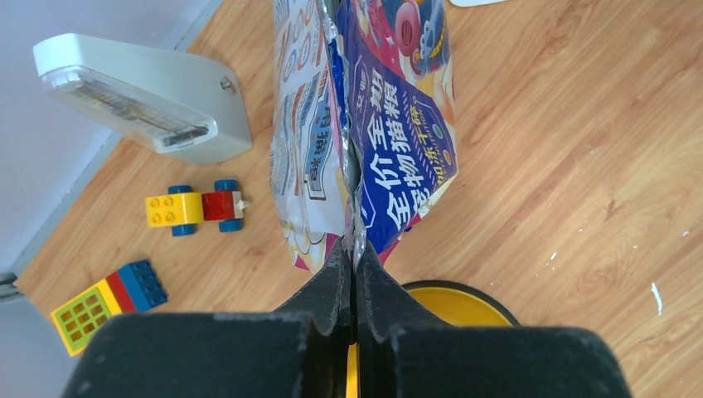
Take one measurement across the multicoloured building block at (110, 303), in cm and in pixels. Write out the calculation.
True span ≈ 14.4 cm
Edges: (59, 334), (156, 276)
Span in the image = √((156 − 59)² + (334 − 276)²) = 113 px
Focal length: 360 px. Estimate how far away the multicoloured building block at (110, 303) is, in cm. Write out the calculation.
Distance from the camera = focal length × true span / span in the image = 360 × 14.4 / 113 = 45.9 cm
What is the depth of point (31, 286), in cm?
50.3
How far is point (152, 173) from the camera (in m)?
0.465
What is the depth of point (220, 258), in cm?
45.0
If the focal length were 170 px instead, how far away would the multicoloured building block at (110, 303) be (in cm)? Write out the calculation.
Distance from the camera = focal length × true span / span in the image = 170 × 14.4 / 113 = 21.7 cm
